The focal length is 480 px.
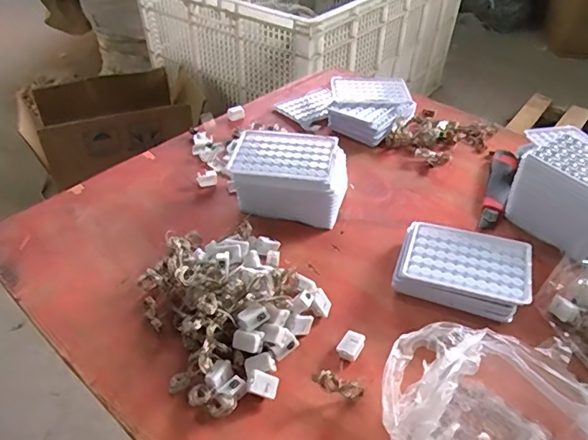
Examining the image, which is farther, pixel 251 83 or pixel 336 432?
pixel 251 83

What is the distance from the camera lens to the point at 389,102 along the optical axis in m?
0.78

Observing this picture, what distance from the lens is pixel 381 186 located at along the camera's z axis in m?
0.68

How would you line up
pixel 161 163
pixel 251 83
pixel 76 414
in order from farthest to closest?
pixel 251 83 → pixel 76 414 → pixel 161 163

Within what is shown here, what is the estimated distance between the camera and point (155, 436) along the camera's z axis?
1.365ft

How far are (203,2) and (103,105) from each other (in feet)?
1.39

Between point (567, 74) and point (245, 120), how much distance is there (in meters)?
1.90

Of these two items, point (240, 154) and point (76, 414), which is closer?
point (240, 154)

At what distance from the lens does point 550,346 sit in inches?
16.47

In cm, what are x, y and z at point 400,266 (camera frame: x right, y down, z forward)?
(11.8, 5.1, 52.6)

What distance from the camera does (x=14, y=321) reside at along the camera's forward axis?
1.11 meters

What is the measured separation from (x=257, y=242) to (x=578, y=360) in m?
0.35

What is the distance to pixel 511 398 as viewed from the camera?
1.450ft

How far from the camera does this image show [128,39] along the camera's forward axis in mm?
1788

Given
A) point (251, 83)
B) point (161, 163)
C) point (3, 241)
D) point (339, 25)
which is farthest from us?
point (251, 83)

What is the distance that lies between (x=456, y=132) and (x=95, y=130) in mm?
924

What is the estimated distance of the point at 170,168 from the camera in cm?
71.2

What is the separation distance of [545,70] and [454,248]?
6.493 ft

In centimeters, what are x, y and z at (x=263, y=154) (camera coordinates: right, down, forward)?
(-4.0, -8.5, 62.0)

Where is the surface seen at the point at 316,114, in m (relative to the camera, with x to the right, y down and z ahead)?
(0.038, -0.180, 0.814)

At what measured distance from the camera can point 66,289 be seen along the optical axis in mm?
540

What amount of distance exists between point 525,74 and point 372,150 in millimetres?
1696
